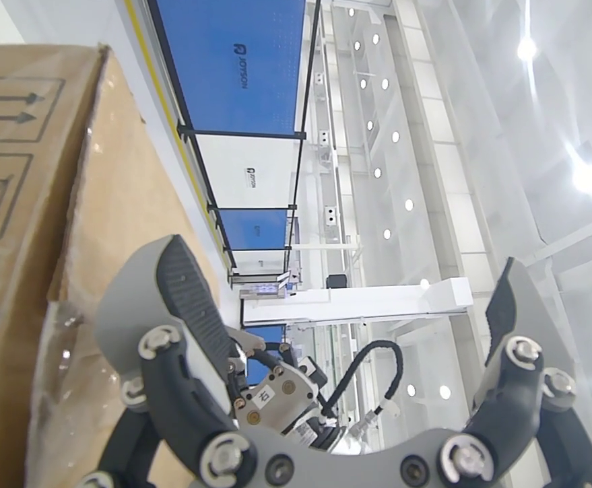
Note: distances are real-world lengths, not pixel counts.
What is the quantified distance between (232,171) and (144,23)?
5.452 ft

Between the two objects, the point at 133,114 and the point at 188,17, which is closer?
the point at 133,114

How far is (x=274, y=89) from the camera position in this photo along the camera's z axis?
2659 mm

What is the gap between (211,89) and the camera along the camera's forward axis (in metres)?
2.664

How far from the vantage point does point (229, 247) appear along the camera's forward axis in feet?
18.204

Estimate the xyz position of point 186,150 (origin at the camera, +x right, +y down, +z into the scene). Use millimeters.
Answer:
(-1036, -899, 3255)

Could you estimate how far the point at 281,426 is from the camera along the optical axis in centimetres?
29.6

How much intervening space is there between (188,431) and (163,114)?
2.968m

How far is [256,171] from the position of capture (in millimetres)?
3669

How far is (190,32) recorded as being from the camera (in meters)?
2.239

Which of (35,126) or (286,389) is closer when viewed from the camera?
(35,126)

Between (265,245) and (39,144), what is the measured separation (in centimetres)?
548.7

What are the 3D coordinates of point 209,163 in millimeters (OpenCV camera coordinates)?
(-896, -840, 3525)

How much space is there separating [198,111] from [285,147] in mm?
854

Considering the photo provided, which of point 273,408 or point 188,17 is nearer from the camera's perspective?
point 273,408

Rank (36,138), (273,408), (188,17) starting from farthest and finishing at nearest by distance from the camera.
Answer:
(188,17) > (273,408) > (36,138)

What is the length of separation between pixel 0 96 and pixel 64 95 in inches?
0.92

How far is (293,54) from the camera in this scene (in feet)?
7.777

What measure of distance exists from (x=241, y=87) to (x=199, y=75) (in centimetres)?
32.0

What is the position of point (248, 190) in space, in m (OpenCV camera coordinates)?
(-0.554, -0.652, 4.012)

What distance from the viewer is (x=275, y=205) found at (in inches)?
171.40

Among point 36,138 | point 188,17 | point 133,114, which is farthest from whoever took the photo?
point 188,17

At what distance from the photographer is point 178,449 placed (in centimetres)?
6.8
